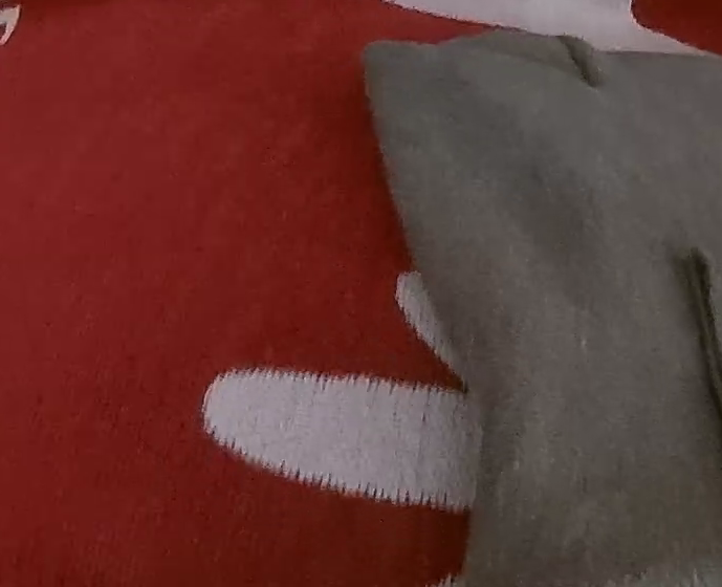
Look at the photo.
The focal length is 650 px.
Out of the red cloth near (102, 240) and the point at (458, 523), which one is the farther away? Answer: The red cloth near (102, 240)
